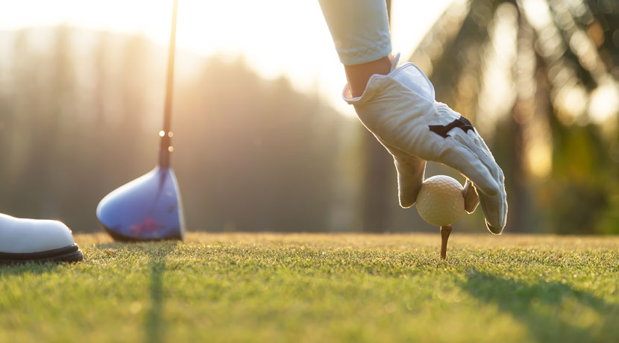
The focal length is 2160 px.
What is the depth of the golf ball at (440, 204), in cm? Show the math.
Edges: (440, 175), (440, 226)
True span ≈ 4.1 cm
Span in pixels = 226 − 175 = 51 px
Distance from the camera = focal length × true span ÷ span in pixels = 2160 × 4.1 ÷ 51 = 173.6 cm
